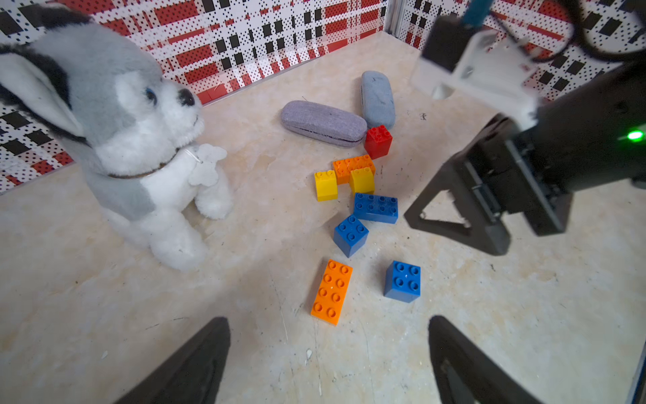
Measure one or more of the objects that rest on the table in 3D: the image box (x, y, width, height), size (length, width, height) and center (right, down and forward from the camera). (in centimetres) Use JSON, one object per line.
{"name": "blue toy brick", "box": [384, 261, 37, 42], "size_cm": [3.4, 3.4, 4.2], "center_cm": [9.3, 9.1, 27.2]}
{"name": "blue toy brick", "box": [333, 215, 36, 43], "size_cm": [3.5, 3.5, 3.8], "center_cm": [3.6, 4.5, 30.2]}
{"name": "yellow toy brick", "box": [315, 170, 23, 32], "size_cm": [3.1, 3.0, 3.0], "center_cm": [0.5, -2.1, 34.8]}
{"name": "yellow toy brick", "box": [350, 167, 25, 27], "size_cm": [3.6, 2.7, 3.2], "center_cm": [6.1, -2.6, 35.2]}
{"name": "orange toy brick", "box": [333, 155, 43, 30], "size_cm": [6.5, 3.4, 2.3], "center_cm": [5.1, -4.8, 37.1]}
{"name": "red toy brick", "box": [364, 125, 28, 35], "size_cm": [3.5, 3.2, 4.1], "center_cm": [9.1, -9.2, 38.8]}

